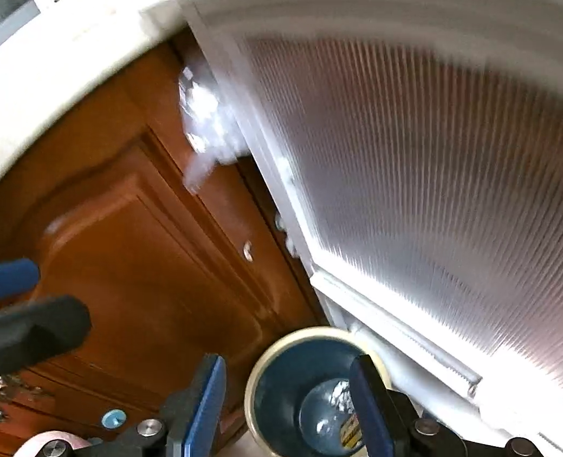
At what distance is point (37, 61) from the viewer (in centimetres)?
18.0

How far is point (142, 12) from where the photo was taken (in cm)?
22.2

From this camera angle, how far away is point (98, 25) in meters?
0.203

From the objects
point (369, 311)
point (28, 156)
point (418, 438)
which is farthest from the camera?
point (369, 311)

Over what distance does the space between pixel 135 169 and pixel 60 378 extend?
0.275 m

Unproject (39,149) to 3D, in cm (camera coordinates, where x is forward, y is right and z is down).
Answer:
(21.8, -19.7, -7.3)

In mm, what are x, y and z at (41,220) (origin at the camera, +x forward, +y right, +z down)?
(244, -214, -16)

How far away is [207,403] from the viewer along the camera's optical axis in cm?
8.8

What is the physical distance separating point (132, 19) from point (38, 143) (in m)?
0.127

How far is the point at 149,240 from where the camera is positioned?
34.4 cm

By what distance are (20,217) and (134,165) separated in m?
0.119

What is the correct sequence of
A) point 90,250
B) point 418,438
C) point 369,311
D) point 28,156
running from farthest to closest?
point 369,311
point 90,250
point 28,156
point 418,438

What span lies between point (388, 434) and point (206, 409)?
5.3 cm

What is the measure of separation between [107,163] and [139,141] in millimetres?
36

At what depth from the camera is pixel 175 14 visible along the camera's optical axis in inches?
9.47

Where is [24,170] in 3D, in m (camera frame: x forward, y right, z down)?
(0.215, -0.211, -0.057)

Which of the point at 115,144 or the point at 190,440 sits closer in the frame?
the point at 190,440

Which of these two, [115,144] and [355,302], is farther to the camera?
[355,302]

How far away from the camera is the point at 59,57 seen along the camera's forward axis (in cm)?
19.1

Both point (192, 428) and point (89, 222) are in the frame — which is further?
point (89, 222)

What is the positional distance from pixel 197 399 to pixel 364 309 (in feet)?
1.171

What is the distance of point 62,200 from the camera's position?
253mm

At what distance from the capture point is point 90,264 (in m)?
0.301
